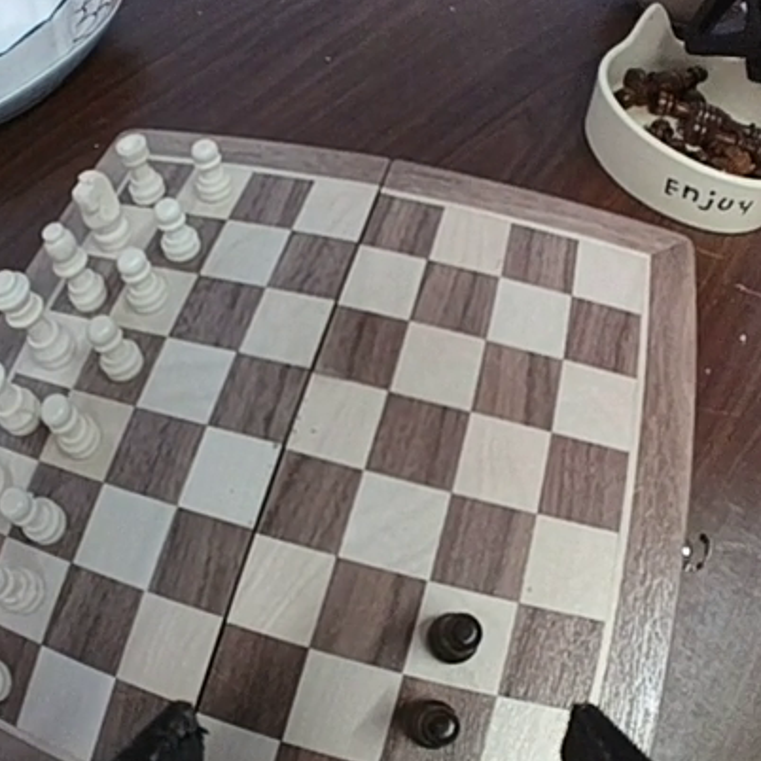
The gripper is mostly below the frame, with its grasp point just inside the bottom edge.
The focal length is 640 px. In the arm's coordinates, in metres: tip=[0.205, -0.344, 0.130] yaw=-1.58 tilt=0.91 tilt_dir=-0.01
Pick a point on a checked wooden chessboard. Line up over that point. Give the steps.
Checked wooden chessboard: at (398, 428)
Where the gripper would land: (381, 731)
Offset right in the picture ≈ 0.005 m
Offset up in the picture ≈ 0.100 m
Picture right, in the arm's axes = (cos(yaw), sin(yaw)) = (cos(-1.58), sin(-1.58)) = (-0.009, -1.000)
Picture up, in the arm's axes = (-sin(yaw), cos(yaw)) = (1.000, -0.009)
Move = offset right × picture right + offset up × picture up = 0.005 × (-0.009, -1.000) + 0.100 × (1.000, -0.009) = (0.100, -0.006) m
New position = tip + move = (0.205, -0.344) + (0.100, -0.006) = (0.305, -0.350) m
Length of the move = √(0.100² + (-0.006)²) = 0.100 m
Lined up before moving (within 0.02 m)? 0.100 ≥ 0.02, so no
